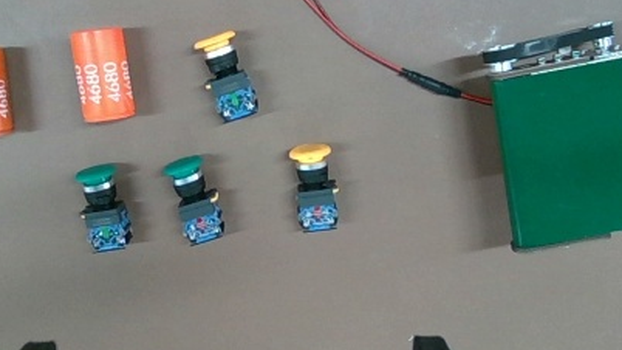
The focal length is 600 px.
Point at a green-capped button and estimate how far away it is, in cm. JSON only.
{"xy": [184, 166], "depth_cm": 55.4}
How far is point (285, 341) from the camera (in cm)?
60.6
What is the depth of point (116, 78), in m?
0.531
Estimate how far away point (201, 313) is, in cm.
60.3
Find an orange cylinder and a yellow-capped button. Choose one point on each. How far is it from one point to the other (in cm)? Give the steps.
Orange cylinder: pixel (98, 50), depth ≈ 52.5 cm
Yellow-capped button: pixel (218, 41), depth ≈ 53.3 cm
Gap across the image ≈ 10.6 cm
Depth gap = 53.3 − 52.5 = 0.8 cm
Straight-line distance = √(gap across the image² + depth gap²) = √(10.6² + 0.8²) = 10.6 cm
